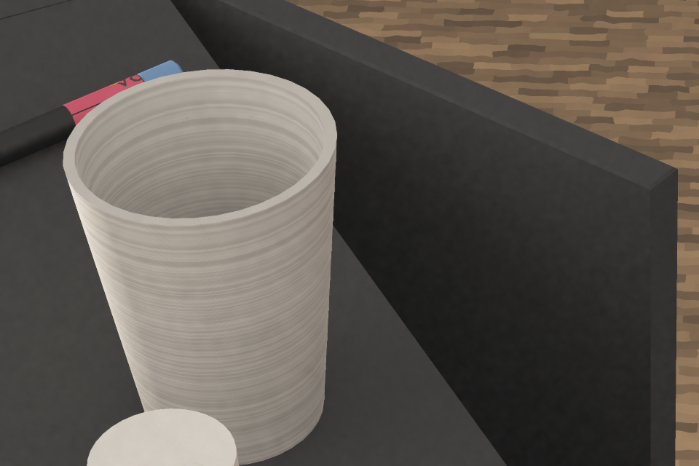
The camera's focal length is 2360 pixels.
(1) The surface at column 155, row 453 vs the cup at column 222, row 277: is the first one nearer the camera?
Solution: yes
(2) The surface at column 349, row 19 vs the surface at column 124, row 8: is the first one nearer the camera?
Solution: no
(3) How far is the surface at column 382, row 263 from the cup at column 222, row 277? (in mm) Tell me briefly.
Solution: Roughly 263 mm in a straight line.
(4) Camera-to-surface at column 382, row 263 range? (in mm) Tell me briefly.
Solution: It's roughly 851 mm from the lens.
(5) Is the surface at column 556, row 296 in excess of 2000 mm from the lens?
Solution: no
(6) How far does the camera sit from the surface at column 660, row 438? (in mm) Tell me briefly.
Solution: About 796 mm.
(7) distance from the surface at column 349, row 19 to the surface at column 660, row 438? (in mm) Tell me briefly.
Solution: Looks like 2613 mm.
